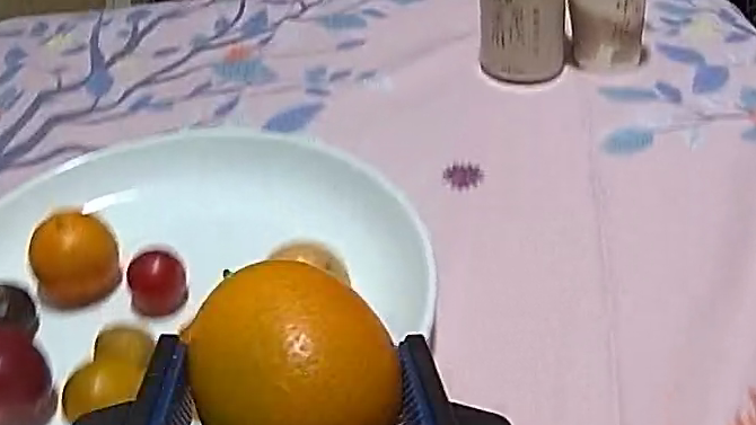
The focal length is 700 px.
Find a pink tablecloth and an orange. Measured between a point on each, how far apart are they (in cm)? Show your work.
Pink tablecloth: at (684, 292), depth ≈ 29.5 cm
Orange: at (296, 390), depth ≈ 10.6 cm
Offset in the image plane ≈ 18.9 cm
Depth offset = 29.5 - 10.6 = 18.9 cm
Total distance = √(offset in the image plane² + depth offset²) = √(18.9² + 18.9²) = 26.7 cm
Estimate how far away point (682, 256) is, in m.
0.316
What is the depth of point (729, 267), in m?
0.297
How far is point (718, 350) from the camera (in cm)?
25.9
